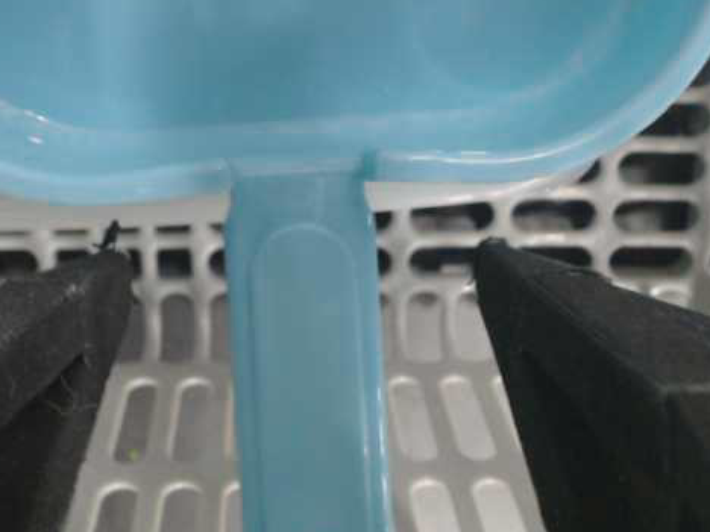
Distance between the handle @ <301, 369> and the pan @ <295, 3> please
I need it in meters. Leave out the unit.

0.066

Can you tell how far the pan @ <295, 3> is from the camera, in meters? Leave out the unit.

0.170

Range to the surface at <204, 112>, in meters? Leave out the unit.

0.172

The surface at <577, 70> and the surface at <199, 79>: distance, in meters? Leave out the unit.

0.066

